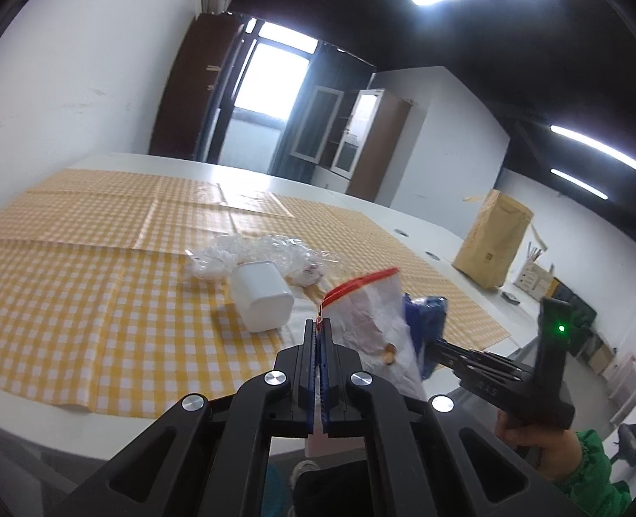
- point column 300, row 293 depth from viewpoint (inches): 15.6
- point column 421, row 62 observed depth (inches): 92.3
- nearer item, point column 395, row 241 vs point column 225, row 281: point column 225, row 281
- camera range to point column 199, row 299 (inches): 11.9
